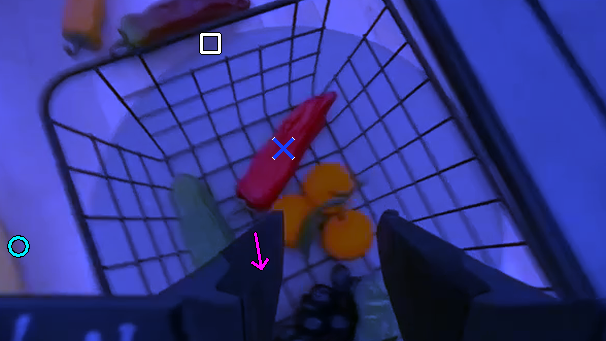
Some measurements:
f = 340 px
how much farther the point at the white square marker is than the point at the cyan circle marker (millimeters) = 62
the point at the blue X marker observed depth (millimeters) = 277
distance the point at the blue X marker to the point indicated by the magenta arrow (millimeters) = 203
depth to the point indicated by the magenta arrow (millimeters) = 79
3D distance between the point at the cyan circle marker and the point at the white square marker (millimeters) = 245
